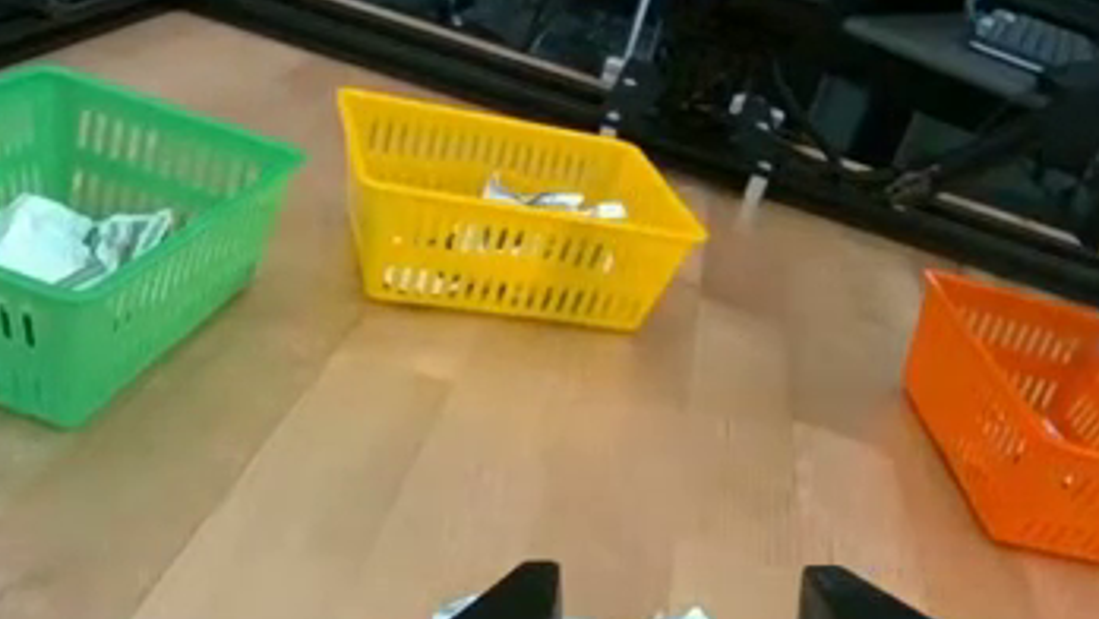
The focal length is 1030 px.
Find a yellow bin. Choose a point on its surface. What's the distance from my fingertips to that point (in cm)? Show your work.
Where the fingertips would meet: pixel (669, 617), depth ≈ 11.0 cm
Yellow bin: pixel (456, 251), depth ≈ 42.1 cm
Ahead = object depth - fingertip depth = 42.1 - 11.0 = 31.1 cm
Right of the fingertips ≈ -5.9 cm
Down from the fingertips ≈ -9.6 cm
Distance = √(ahead² + right² + down²) = √(31.1² + (-5.9)² + (-9.6)²) = 33.1 cm
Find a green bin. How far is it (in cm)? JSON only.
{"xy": [55, 358], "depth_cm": 29.3}
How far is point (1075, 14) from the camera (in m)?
1.118
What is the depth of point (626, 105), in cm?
69.2
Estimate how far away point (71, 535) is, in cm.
27.7
